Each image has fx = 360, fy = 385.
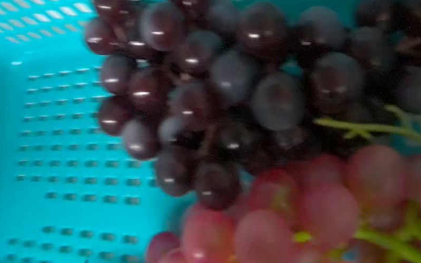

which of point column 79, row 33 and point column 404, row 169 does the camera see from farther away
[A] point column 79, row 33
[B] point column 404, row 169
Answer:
[A]
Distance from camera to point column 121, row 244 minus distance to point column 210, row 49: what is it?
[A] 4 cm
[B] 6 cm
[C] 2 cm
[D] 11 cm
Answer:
[B]
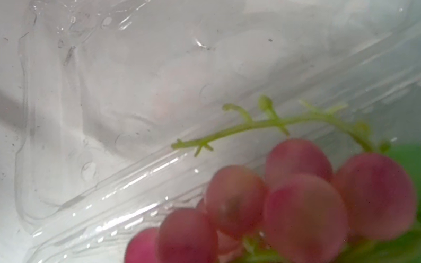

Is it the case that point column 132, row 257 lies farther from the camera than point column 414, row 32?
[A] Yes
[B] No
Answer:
[B]
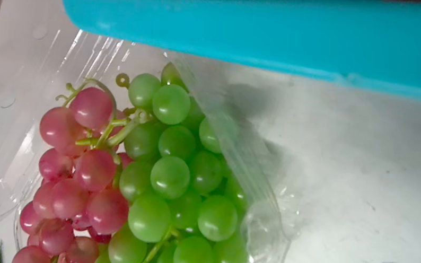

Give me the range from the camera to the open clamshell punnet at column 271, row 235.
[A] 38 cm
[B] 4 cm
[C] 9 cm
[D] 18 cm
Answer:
[D]
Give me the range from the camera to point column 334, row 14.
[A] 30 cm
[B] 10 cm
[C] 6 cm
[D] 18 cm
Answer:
[C]
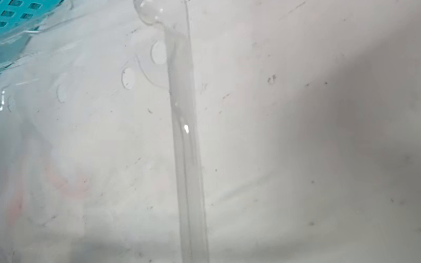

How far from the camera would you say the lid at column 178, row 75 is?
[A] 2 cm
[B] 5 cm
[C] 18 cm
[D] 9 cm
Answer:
[C]
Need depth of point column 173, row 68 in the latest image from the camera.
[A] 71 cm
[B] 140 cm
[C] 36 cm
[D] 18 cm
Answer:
[D]
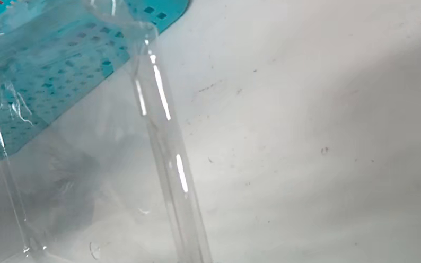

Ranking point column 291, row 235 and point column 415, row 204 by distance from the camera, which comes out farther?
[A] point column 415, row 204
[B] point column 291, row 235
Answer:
[B]
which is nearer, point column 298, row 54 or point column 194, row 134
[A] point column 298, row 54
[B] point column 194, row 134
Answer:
[A]
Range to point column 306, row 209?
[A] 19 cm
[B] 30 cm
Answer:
[A]
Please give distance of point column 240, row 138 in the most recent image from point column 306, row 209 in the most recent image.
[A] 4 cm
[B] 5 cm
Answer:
[B]
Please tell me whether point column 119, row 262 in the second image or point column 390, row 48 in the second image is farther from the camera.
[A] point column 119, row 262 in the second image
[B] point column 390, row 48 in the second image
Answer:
[A]
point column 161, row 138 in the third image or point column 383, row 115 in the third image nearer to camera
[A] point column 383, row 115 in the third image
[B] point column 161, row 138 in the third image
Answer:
[A]
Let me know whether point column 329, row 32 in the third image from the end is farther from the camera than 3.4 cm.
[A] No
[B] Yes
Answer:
[B]
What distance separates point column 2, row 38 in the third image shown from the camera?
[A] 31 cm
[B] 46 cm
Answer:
[B]
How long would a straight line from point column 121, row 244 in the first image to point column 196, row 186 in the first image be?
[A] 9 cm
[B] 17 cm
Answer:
[A]
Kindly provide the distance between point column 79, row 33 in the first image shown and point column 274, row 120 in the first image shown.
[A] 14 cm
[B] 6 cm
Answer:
[A]
